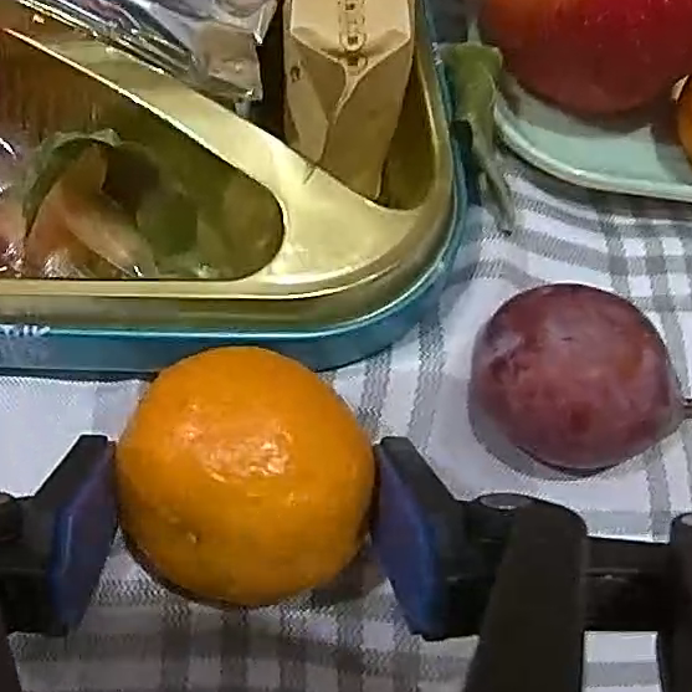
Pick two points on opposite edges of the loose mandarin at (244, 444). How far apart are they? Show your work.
Physical size ≈ 4.1 cm
Opposite edges: (244, 347), (244, 608)
Size in the image = 608 - 347 = 261 px
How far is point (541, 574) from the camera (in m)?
0.09
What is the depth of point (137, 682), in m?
0.15
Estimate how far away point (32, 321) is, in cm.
16.9
